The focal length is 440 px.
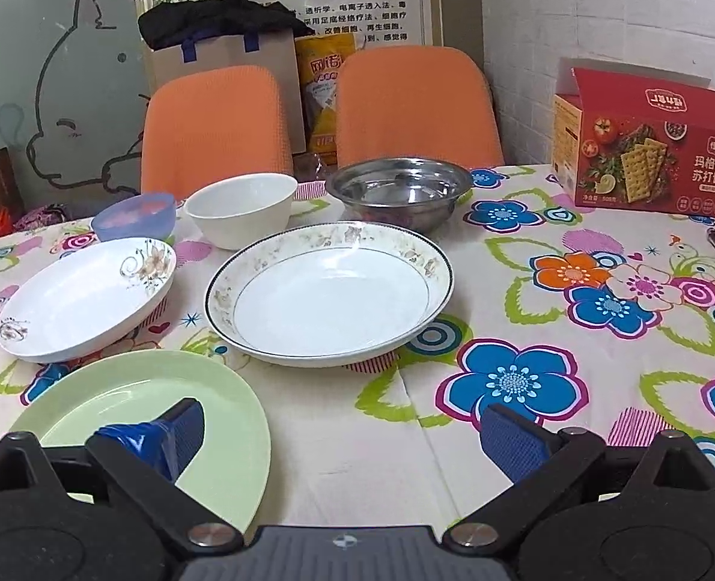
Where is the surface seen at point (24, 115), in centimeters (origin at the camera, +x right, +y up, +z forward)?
(-128.4, 68.5, 128.2)

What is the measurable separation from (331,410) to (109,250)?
0.299 m

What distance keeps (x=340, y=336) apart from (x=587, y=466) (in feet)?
0.781

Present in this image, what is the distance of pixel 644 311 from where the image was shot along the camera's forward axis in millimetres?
294

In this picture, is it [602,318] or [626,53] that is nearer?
[602,318]

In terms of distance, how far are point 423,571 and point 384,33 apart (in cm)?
147.3

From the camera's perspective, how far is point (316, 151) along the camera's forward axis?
127.1 cm

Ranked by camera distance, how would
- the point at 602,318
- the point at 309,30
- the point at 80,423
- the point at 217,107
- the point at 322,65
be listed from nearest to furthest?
1. the point at 80,423
2. the point at 602,318
3. the point at 217,107
4. the point at 309,30
5. the point at 322,65

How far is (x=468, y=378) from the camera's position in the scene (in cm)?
26.1

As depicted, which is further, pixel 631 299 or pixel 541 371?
pixel 631 299

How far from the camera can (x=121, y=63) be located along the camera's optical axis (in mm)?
1248

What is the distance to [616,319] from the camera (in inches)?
11.41

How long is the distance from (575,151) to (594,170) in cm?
3.0

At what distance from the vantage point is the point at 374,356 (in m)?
0.255

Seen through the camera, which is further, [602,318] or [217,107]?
[217,107]

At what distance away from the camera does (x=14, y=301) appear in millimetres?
328

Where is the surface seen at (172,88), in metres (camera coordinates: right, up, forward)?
(-0.423, 0.467, 0.898)

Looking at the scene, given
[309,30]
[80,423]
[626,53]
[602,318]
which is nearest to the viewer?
[80,423]

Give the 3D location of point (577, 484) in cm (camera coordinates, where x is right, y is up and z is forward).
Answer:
(4.1, -3.6, 7.1)

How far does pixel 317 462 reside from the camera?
219mm

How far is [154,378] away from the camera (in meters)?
0.271

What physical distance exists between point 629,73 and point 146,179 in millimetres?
969

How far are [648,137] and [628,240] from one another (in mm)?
126
